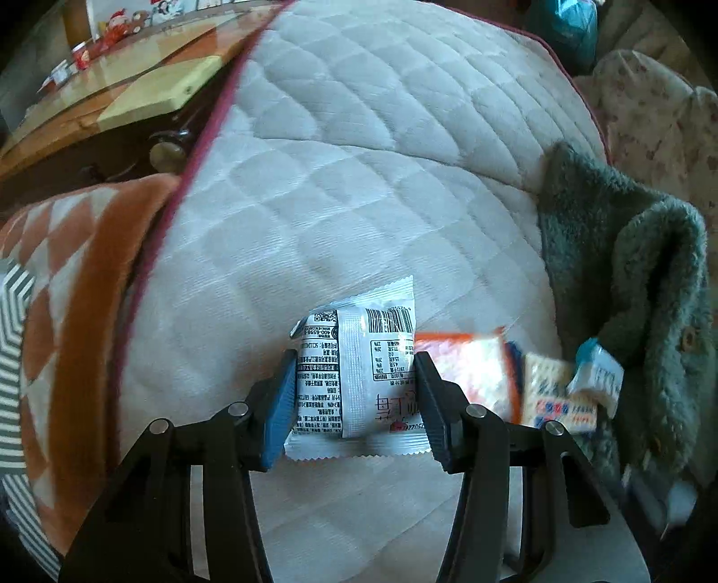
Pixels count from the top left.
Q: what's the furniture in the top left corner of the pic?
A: a wooden table
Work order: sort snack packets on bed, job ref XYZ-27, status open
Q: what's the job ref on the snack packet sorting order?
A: The job ref is XYZ-27.
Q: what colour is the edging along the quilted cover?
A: dark pink / maroon
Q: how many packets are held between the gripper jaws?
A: one
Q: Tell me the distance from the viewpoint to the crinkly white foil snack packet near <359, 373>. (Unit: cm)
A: 10.3
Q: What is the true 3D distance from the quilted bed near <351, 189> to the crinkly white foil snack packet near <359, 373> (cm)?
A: 16.3
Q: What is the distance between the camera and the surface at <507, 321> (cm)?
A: 19.8
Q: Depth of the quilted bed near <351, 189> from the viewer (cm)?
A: 21.7
